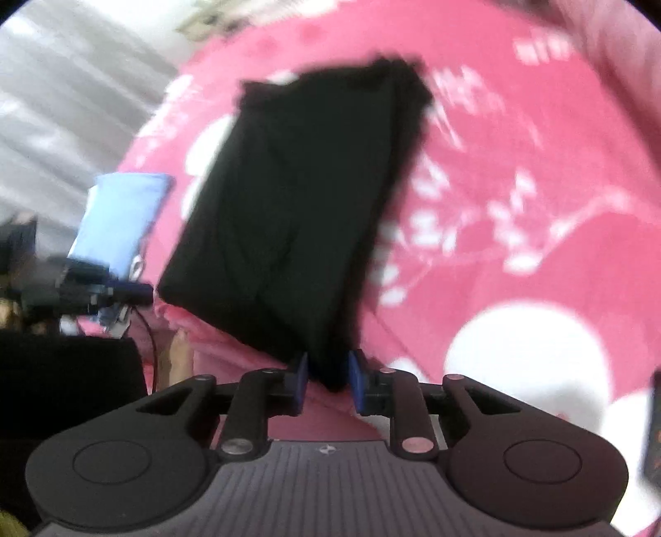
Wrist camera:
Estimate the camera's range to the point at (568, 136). ~156 mm
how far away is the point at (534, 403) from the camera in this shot ~137 mm
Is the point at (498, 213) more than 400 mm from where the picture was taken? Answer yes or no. no
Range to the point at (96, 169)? ~1098 mm
